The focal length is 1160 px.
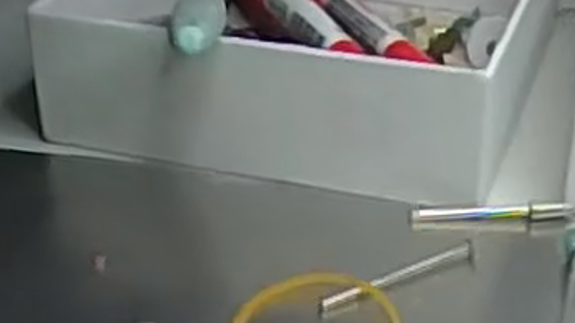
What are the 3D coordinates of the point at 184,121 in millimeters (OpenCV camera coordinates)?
(-28, -11, 327)

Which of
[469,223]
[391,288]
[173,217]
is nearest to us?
[391,288]

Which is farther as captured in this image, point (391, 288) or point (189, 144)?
point (189, 144)

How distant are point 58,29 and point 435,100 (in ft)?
0.35

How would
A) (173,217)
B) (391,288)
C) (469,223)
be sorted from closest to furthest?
(391,288) → (469,223) → (173,217)

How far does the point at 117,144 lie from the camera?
0.34 m

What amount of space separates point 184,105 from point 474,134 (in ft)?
0.27

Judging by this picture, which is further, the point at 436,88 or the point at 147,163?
the point at 147,163

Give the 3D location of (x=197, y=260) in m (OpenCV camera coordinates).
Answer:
(-0.026, 0.028, 0.335)

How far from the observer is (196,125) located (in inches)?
12.84

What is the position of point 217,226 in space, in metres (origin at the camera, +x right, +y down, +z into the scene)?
(-0.020, 0.019, 0.331)

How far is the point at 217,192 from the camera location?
330 mm

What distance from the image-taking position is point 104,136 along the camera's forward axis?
1.098 feet

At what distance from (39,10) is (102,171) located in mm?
49

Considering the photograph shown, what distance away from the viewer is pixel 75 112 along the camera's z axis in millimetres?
337

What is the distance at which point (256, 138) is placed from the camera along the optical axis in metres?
0.32

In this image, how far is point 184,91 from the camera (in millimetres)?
323

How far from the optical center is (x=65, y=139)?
0.34 m

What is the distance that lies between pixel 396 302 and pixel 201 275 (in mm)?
82

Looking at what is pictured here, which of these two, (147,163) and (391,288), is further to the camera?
(147,163)

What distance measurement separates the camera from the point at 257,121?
1.050 ft

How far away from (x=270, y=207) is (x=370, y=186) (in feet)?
0.10

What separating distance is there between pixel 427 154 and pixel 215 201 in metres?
0.06
